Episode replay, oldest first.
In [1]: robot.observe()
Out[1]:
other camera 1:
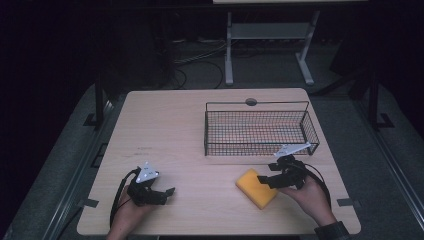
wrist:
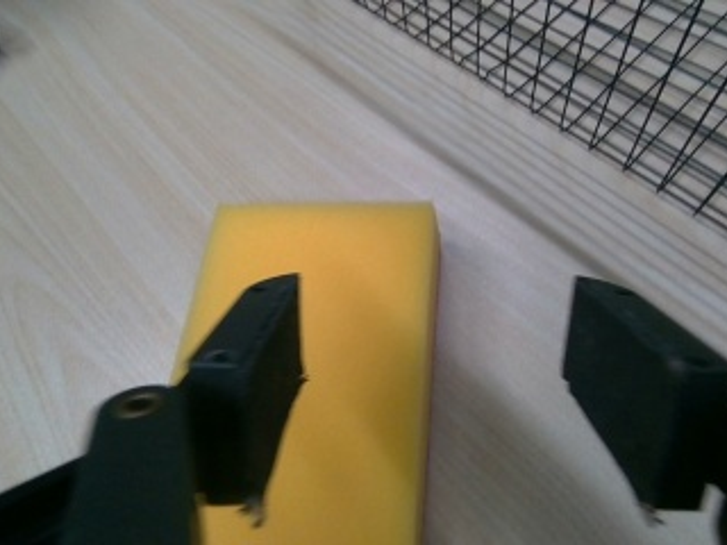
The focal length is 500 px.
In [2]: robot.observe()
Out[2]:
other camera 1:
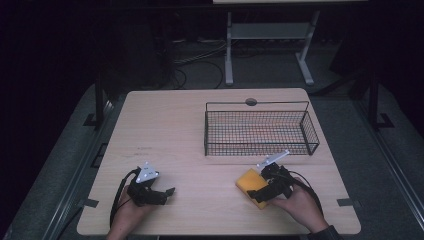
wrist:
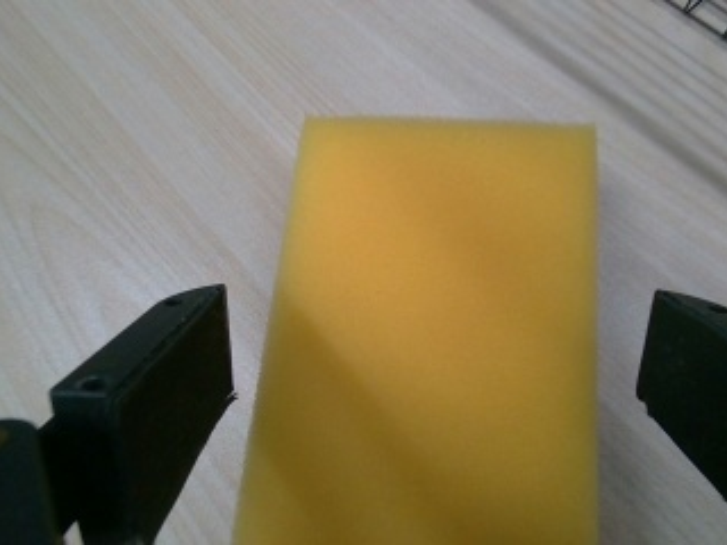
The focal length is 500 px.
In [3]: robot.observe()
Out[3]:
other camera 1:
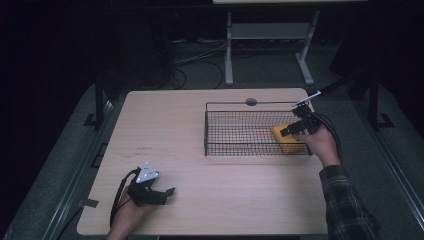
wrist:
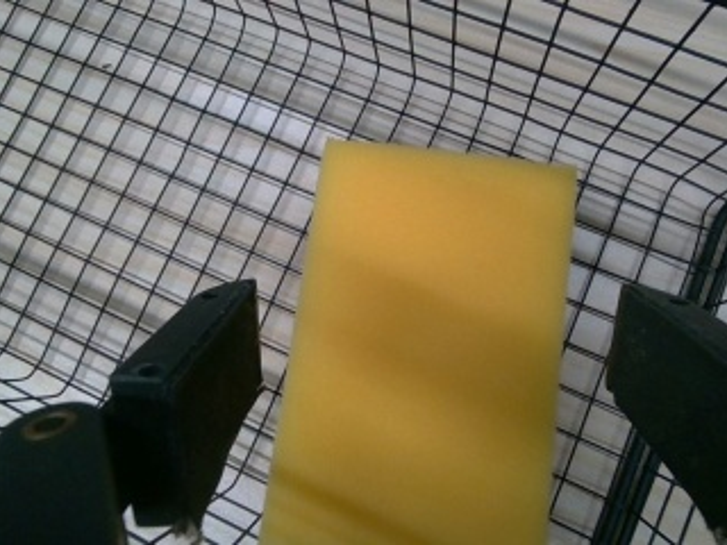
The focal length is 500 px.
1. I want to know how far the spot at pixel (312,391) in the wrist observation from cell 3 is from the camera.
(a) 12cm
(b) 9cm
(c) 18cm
a
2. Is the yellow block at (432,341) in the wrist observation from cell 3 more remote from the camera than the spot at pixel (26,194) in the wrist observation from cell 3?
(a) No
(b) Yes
a
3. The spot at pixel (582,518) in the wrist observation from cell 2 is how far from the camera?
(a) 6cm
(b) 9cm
b
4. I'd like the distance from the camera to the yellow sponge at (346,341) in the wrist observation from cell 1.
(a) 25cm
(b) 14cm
b
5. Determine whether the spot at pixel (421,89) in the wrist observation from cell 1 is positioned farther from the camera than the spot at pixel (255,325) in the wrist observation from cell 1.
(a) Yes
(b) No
a
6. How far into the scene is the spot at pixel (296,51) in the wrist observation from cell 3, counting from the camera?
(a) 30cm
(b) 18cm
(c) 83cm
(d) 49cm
b
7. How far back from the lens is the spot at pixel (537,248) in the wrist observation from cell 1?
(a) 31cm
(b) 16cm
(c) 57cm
b
